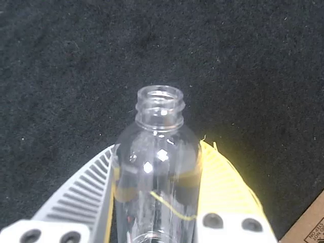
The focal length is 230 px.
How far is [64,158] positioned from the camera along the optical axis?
15.5cm

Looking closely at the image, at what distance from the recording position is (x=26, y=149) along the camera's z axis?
0.15m

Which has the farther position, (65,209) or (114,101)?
(114,101)

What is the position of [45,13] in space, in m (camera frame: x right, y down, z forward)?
(-0.071, -0.067, 0.148)

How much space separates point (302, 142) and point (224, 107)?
68mm

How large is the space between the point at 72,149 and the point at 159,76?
77 millimetres

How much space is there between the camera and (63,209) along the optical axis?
82 millimetres

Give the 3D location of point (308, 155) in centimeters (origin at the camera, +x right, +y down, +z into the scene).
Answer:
(11.8, 2.9, 17.8)

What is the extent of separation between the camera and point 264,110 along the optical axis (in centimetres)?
17.1

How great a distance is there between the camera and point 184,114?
0.16 m

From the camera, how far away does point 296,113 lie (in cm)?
17.4

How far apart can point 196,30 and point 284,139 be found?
0.344 ft

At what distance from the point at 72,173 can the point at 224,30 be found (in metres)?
0.14

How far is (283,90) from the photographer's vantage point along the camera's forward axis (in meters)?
0.17

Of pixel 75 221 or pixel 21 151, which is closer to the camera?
pixel 75 221

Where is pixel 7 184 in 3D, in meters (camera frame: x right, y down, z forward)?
(-0.098, 0.043, 0.152)

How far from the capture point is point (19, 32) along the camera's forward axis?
0.15 m

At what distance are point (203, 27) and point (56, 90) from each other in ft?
0.35

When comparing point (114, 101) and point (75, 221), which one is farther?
point (114, 101)

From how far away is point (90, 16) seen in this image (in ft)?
0.50

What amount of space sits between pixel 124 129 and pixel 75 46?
0.208ft
